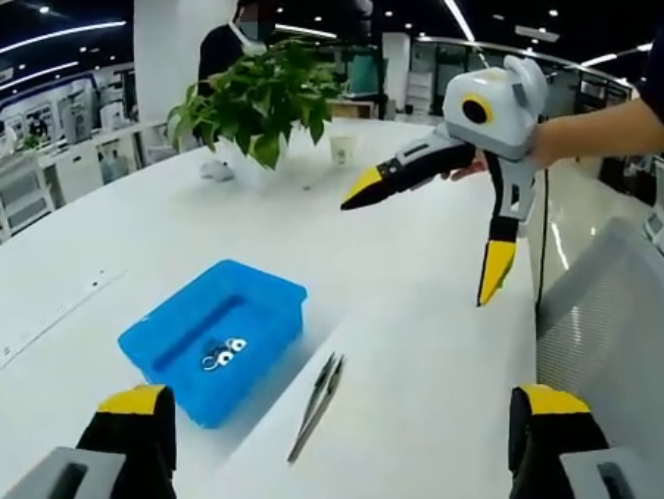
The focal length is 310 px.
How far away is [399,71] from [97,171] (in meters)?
5.923

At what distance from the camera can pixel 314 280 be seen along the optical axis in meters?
0.406

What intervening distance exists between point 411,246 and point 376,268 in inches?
3.42

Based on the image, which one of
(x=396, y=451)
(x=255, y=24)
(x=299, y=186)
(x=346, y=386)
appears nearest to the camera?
(x=396, y=451)

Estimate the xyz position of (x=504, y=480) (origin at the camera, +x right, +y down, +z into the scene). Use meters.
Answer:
(0.135, 0.183, 0.166)

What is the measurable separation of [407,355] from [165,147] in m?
2.521

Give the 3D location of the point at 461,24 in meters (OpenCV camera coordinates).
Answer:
(2.351, -4.162, 4.235)

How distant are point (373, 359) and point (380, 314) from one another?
0.069 meters

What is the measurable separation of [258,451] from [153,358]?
0.151m

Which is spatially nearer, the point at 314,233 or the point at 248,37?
the point at 314,233

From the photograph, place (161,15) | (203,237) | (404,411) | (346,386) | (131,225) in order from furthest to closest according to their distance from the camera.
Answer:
(161,15), (131,225), (203,237), (346,386), (404,411)

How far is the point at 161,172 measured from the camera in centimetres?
88.1

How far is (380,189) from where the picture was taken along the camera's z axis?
273mm

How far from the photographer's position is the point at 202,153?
3.508ft

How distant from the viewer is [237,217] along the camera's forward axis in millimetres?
575

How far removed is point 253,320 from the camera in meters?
0.338

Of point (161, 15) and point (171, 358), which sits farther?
point (161, 15)

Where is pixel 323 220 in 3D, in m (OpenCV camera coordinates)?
(-0.016, -0.053, 0.559)

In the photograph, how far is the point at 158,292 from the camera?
0.380m

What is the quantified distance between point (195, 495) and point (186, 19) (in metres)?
3.847

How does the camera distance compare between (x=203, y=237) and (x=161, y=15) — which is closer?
(x=203, y=237)

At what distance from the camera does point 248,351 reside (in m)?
0.243

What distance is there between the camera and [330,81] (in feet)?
2.068
